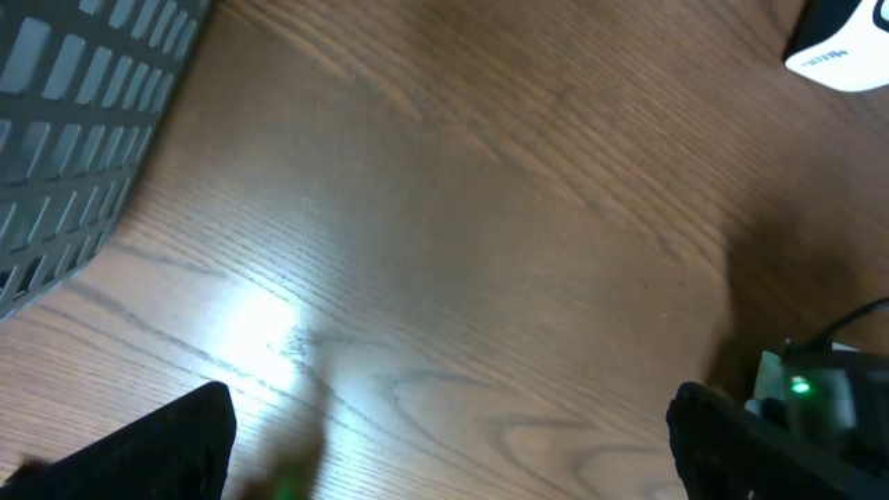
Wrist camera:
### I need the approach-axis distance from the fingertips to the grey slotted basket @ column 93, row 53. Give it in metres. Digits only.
0.138

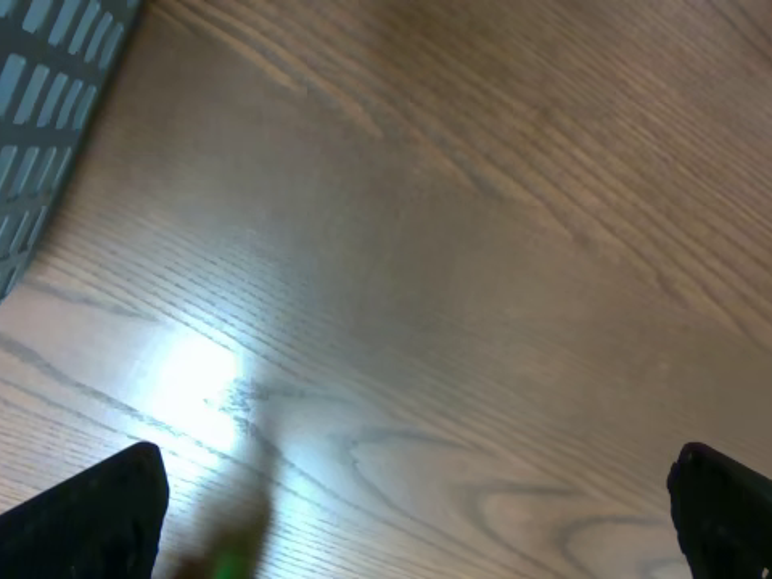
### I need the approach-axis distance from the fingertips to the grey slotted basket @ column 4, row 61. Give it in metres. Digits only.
0.137

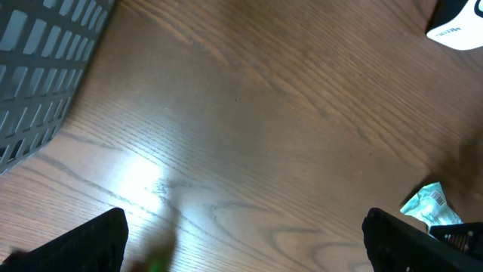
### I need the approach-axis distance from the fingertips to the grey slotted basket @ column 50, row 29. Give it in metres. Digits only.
0.137

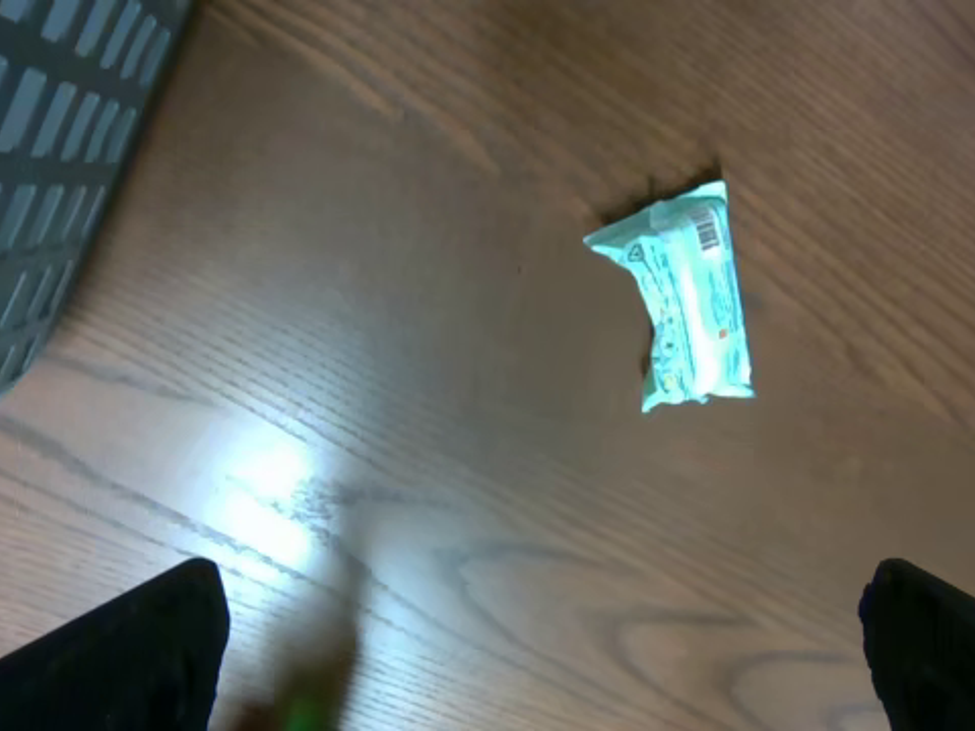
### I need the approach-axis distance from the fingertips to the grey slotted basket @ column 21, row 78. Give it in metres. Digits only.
0.138

